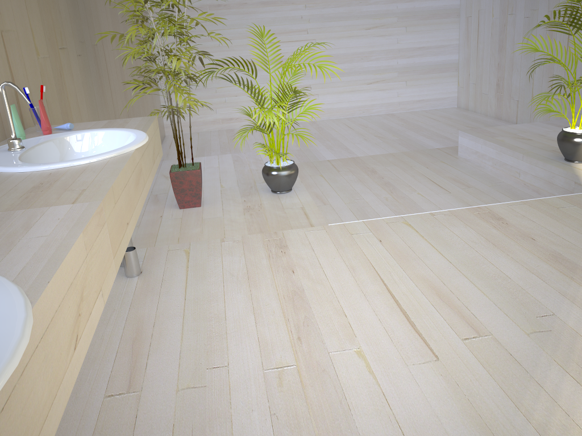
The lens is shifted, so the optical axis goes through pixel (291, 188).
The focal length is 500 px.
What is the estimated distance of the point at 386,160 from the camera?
518 cm

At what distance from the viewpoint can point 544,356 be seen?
167cm

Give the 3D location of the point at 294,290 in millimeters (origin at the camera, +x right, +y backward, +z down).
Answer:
(14, -2206, 453)

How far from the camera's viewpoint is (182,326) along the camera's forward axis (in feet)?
6.55

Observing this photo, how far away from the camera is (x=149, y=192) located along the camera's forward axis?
3778mm

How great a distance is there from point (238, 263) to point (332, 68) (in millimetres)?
5539

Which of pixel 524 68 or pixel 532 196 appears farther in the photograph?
pixel 524 68

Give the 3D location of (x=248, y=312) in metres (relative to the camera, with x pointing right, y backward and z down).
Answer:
(-0.17, -2.06, 0.51)

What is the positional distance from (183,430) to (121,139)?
1.00 m

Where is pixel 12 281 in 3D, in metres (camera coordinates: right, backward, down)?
(-0.40, -0.73, 0.14)

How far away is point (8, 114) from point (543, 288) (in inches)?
82.5

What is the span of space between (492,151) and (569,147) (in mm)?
863

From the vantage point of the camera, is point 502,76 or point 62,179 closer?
point 62,179

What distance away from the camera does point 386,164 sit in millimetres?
5033

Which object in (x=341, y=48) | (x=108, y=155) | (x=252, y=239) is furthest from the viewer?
(x=341, y=48)

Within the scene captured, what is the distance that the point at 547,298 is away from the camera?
200 cm

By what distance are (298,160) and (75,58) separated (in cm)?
285

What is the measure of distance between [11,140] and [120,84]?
2.90 metres

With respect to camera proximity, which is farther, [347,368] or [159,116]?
[159,116]

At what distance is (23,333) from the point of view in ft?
1.88

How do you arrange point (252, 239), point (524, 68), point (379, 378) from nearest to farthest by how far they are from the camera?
point (379, 378) < point (252, 239) < point (524, 68)

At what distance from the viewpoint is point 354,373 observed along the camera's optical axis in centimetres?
166

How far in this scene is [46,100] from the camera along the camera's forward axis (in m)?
2.40
